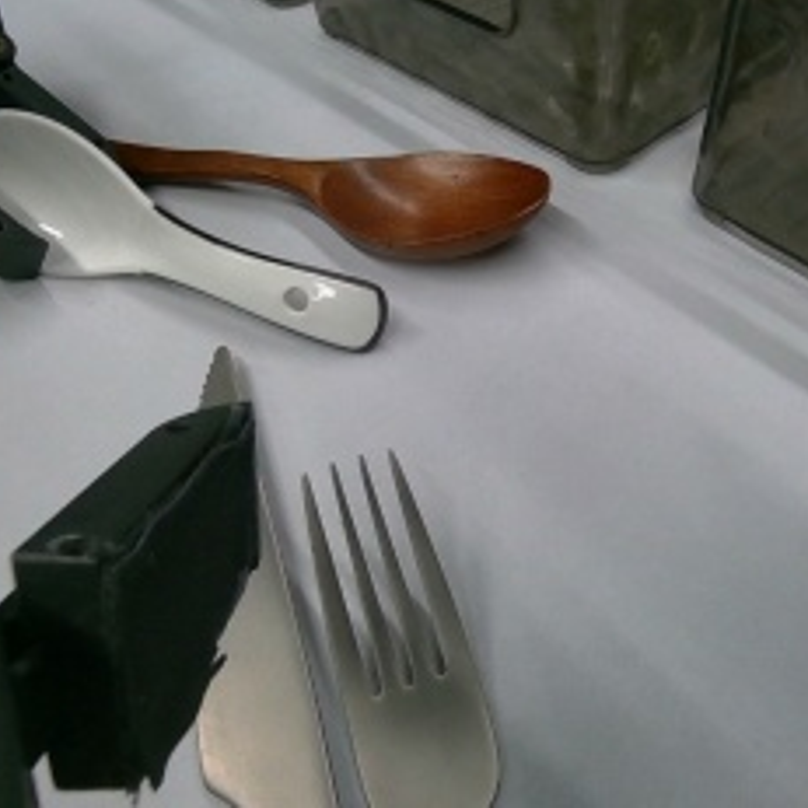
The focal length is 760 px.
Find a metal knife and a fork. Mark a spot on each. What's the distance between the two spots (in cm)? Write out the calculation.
Metal knife: pixel (267, 764), depth ≈ 12.5 cm
Fork: pixel (410, 687), depth ≈ 13.2 cm
Difference in the image plane ≈ 2.5 cm
Depth difference = 13.2 - 12.5 = 0.7 cm
Straight-line distance = √(difference in the image plane² + depth difference²) = √(2.5² + 0.7²) = 2.6 cm
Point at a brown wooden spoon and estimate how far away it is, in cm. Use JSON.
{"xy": [424, 204], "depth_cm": 19.8}
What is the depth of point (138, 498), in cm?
6.8
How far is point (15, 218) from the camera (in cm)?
21.1
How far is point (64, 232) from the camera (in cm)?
21.1
